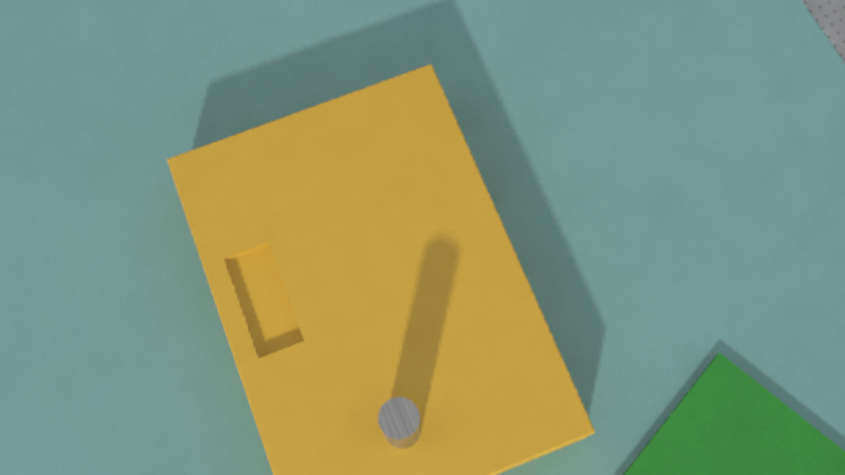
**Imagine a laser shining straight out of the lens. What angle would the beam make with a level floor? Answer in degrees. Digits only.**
73

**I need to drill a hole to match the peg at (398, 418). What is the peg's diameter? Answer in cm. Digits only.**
1.1

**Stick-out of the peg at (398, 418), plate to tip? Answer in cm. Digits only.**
3.0

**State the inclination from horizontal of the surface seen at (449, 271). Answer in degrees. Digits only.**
0

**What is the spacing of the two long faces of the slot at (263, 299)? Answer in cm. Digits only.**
1.5

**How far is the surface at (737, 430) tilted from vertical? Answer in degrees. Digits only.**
90

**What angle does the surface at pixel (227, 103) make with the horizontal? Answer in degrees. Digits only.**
0

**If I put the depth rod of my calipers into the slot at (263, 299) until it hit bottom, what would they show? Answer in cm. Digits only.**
0.4

